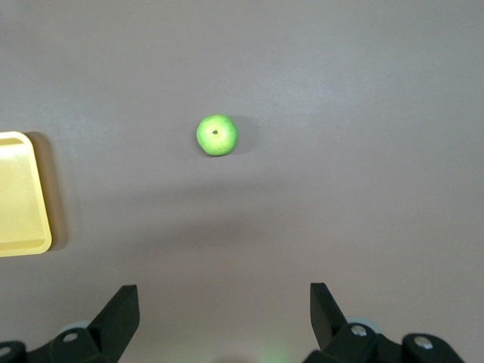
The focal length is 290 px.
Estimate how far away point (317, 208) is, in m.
0.60
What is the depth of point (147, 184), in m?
0.62
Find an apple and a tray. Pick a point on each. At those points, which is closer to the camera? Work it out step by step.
Apple: at (217, 134), depth ≈ 52.9 cm
Tray: at (26, 234), depth ≈ 65.7 cm
Compare the depths: 52.9 < 65.7
Answer: apple
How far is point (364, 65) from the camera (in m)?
0.55
